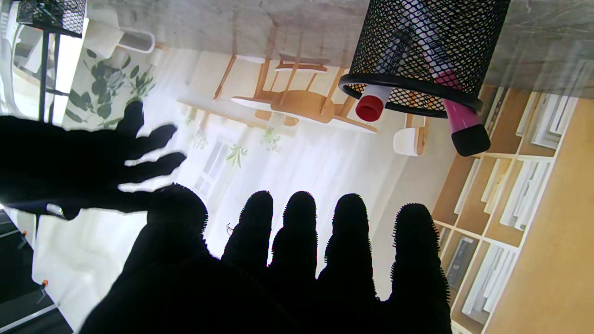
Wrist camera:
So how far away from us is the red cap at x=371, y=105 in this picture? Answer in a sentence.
Its depth is about 14.0 centimetres.
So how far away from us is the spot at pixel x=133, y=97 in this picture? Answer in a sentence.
Its depth is about 97.3 centimetres.
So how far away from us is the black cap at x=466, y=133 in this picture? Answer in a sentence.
Its depth is about 14.6 centimetres.
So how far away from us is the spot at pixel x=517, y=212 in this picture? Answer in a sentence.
Its depth is about 33.8 centimetres.
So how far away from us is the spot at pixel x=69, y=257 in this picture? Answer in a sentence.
Its depth is about 98.9 centimetres.
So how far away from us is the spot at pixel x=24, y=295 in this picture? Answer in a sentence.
Its depth is about 202.2 centimetres.
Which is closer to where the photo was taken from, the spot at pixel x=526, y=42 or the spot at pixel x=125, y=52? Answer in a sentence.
The spot at pixel x=526, y=42 is nearer.
